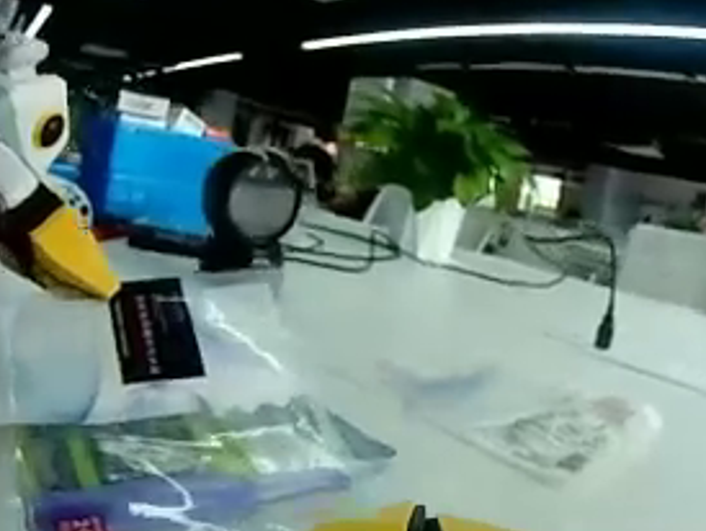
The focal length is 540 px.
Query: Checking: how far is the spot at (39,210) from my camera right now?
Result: 226 mm
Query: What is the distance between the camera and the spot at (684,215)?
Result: 4573 mm
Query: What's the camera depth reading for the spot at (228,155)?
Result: 482 mm
